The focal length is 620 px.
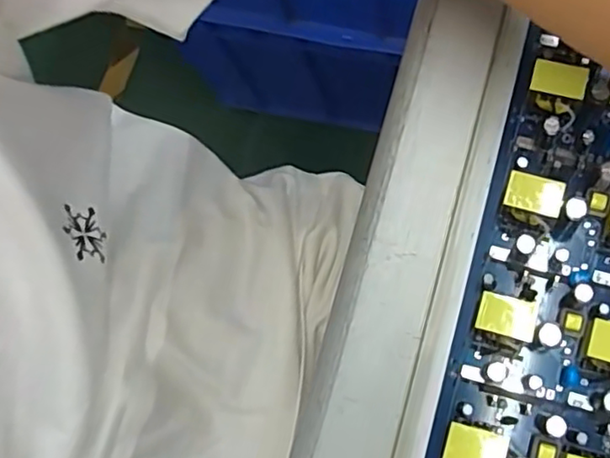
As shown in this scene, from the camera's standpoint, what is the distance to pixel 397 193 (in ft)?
0.798

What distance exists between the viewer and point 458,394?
9.03 inches

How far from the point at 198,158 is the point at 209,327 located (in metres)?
0.122

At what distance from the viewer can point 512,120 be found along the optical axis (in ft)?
0.828

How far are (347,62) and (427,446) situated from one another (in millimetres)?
669

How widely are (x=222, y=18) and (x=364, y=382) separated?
69.2cm

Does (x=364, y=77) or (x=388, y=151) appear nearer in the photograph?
(x=388, y=151)

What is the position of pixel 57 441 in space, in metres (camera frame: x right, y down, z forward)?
(-0.104, 0.092, 0.285)

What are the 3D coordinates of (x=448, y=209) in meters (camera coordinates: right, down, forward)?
(0.057, -0.008, 0.237)

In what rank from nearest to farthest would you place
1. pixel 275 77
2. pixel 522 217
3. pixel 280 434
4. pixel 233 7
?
1. pixel 522 217
2. pixel 280 434
3. pixel 233 7
4. pixel 275 77

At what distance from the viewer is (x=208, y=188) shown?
16.54 inches

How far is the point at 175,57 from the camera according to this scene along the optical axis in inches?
40.62

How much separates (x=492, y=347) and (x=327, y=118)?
0.868 meters

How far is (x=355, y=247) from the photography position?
24.3cm

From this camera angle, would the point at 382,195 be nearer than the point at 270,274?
Yes

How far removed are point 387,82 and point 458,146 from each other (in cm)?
64.5

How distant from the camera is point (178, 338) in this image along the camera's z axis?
0.370m

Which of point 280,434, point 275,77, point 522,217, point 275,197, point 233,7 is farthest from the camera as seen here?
point 275,77

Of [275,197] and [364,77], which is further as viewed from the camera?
[364,77]

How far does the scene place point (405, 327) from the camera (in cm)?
22.8

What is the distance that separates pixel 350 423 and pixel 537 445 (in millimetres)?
69

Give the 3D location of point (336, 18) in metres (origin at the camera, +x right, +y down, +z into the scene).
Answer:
(0.044, -0.253, 0.764)

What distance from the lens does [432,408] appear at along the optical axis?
0.227 m
